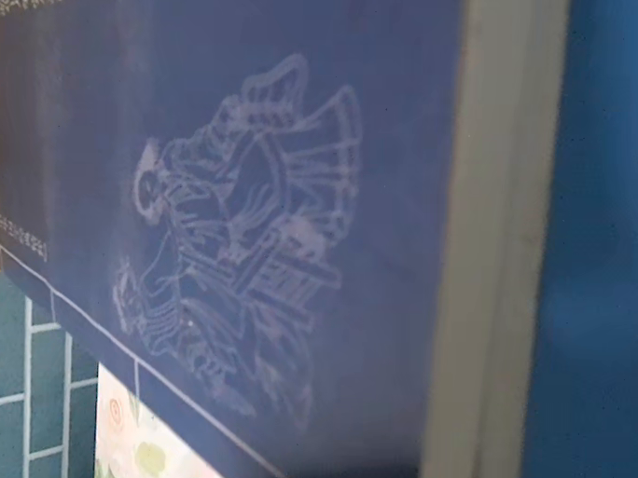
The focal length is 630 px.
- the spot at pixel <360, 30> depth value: 7 centimeters
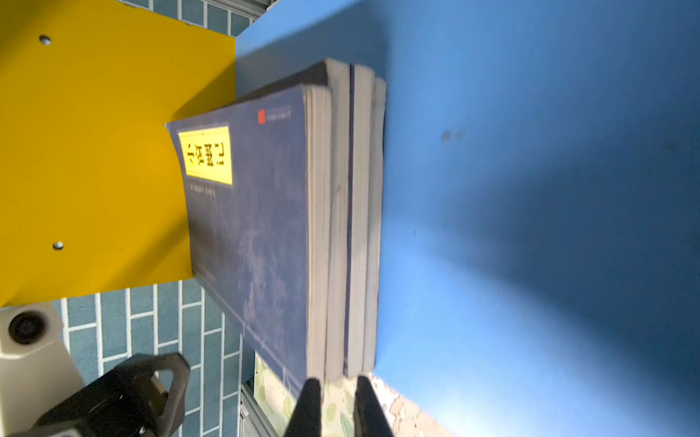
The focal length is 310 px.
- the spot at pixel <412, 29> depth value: 13 centimeters
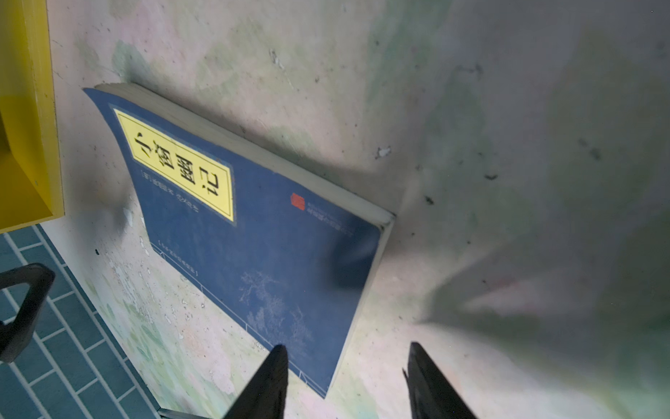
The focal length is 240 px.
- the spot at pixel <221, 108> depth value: 13 centimeters
